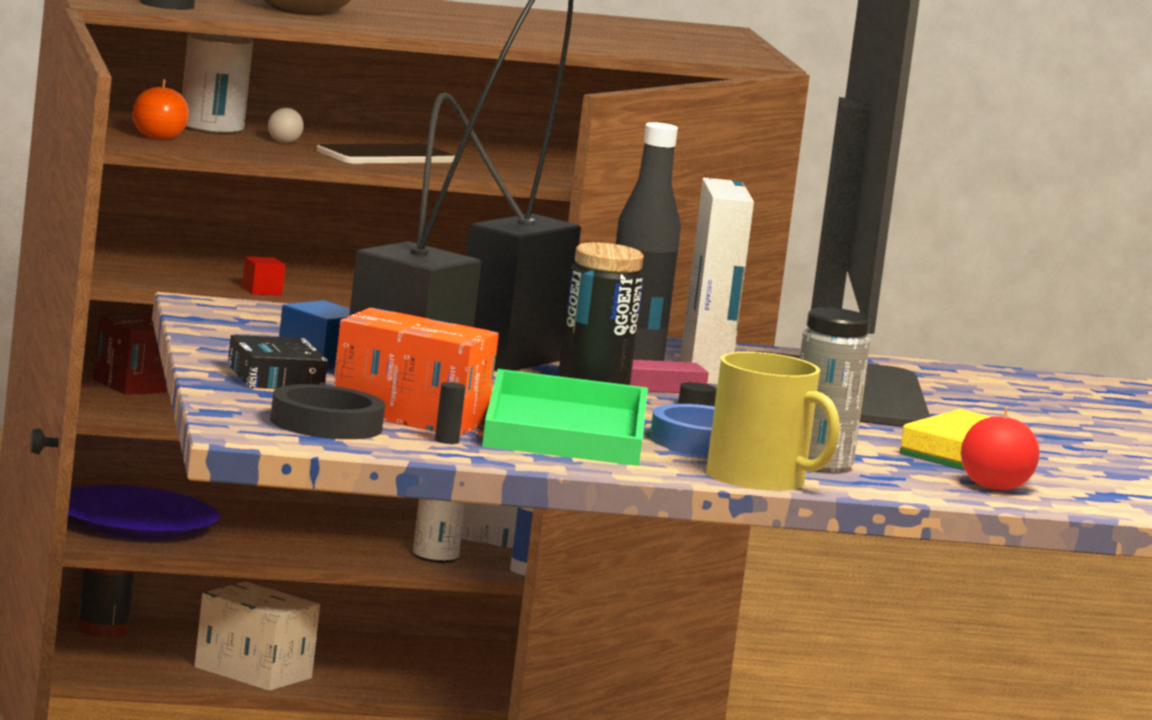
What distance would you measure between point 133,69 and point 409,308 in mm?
1309

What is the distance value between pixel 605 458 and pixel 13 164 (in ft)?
8.092

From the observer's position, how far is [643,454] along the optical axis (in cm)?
434.2

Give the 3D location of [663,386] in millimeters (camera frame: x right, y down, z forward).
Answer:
(82, 25, 4586)

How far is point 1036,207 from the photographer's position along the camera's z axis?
6.898m

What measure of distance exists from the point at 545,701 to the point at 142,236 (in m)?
0.781

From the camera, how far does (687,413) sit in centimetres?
443.8

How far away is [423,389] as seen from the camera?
4327 millimetres

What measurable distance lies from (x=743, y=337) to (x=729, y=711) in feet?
1.693

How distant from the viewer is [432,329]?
14.257 feet

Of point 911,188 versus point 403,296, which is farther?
point 911,188

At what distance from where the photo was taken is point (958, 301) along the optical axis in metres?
6.909

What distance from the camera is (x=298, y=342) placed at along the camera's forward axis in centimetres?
447.8

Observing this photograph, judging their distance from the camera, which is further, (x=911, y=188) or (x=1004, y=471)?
(x=911, y=188)

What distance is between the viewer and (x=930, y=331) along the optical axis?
6912mm

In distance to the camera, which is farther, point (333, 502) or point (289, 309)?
point (333, 502)

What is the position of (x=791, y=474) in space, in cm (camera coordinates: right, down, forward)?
(18.8, 10.0, 427.3)
